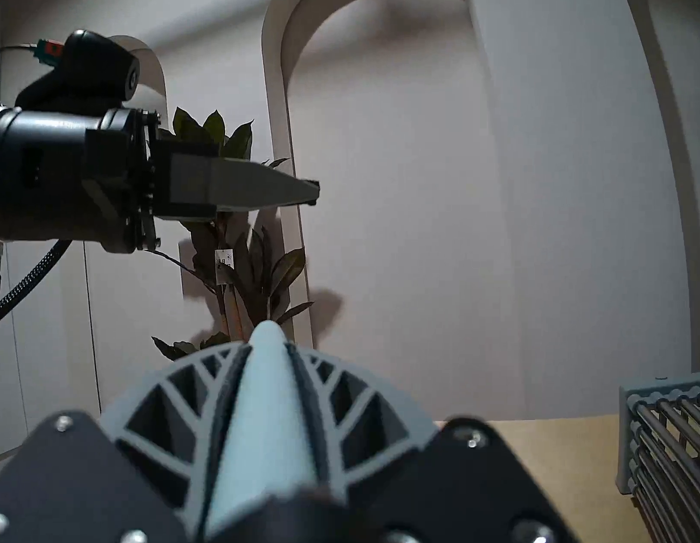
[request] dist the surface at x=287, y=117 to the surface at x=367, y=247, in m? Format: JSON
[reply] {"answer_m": 0.66}
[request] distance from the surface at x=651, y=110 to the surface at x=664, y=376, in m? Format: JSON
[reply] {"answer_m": 0.80}
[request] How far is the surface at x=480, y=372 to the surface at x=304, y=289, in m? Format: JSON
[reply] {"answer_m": 0.73}
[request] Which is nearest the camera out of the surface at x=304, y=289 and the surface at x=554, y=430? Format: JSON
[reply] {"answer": "surface at x=554, y=430"}
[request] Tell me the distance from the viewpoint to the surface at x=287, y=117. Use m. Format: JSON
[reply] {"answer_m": 1.74}
